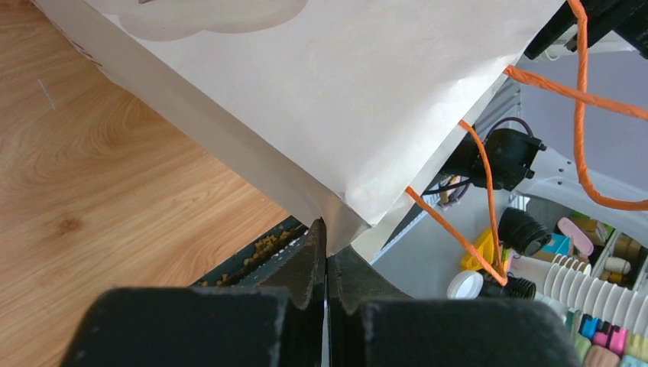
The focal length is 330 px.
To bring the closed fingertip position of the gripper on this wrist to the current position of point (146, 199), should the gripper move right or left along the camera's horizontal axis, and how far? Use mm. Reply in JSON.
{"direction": "left", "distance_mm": 169}

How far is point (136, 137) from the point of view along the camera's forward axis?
0.29m

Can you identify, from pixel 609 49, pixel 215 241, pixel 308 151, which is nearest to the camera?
pixel 308 151

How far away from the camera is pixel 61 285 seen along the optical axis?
10.89 inches

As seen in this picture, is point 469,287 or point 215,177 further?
point 469,287

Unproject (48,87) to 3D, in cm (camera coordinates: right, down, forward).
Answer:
(-21.2, -7.5, 24.6)

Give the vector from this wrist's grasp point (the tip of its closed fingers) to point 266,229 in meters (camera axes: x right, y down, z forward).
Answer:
(-0.075, 0.034, 0.245)

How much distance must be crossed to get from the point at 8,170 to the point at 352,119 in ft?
0.92

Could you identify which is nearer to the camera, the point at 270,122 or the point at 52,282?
the point at 270,122

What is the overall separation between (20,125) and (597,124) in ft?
2.90

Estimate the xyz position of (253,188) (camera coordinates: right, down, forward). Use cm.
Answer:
(-8.6, 0.2, 37.2)

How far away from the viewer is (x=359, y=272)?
86 millimetres

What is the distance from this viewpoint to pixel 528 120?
764 mm

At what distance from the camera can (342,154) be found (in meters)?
0.10

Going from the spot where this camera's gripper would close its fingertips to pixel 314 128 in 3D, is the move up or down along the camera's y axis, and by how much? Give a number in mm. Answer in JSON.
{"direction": "up", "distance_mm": 35}

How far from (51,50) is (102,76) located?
3.4 centimetres

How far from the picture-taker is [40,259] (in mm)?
264

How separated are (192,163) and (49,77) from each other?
0.409 ft

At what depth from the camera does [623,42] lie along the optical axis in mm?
410

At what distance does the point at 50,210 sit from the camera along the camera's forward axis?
26.1cm

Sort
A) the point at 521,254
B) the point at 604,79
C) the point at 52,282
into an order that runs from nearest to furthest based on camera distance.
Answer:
the point at 52,282, the point at 604,79, the point at 521,254

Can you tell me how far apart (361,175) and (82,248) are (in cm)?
29.3

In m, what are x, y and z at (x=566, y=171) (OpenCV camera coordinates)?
(0.333, -0.021, 0.460)

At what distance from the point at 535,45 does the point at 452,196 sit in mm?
402

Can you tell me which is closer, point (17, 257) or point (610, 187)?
point (17, 257)

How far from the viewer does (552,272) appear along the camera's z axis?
2.590 feet

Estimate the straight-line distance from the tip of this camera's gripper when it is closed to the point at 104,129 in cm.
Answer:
23.3
